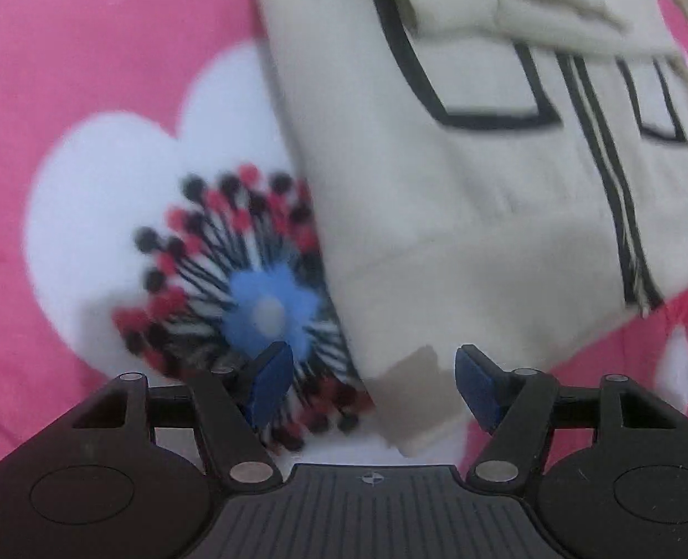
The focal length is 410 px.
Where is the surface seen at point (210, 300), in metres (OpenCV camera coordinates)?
(-0.061, 0.010, 0.183)

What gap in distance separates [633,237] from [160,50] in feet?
1.061

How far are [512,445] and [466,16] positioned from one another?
24.3 centimetres

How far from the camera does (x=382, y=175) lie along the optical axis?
18.7 centimetres

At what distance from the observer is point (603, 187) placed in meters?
0.244

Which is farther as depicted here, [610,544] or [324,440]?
[324,440]

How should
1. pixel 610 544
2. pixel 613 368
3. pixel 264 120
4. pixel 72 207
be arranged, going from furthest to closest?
pixel 613 368
pixel 264 120
pixel 72 207
pixel 610 544

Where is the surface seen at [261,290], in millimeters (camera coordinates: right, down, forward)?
(-38, 5, 191)

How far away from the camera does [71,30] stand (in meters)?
0.138

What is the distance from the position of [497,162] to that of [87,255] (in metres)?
0.214

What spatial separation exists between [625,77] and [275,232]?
12.81 inches

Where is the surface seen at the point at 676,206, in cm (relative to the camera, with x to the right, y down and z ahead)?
(28.9, -6.0, 27.2)

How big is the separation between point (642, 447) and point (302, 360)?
160mm

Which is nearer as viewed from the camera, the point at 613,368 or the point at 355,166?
the point at 355,166

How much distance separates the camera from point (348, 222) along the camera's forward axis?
185mm

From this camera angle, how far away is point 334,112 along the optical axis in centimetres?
18.1

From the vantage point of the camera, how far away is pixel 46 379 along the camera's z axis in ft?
0.496

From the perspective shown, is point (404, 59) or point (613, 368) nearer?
point (404, 59)

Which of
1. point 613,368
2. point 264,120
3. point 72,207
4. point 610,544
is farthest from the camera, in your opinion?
point 613,368

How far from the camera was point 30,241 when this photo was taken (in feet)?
0.487

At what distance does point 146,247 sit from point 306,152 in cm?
8.5

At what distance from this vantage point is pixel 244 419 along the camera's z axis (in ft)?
0.259

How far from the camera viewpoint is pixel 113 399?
0.083 meters
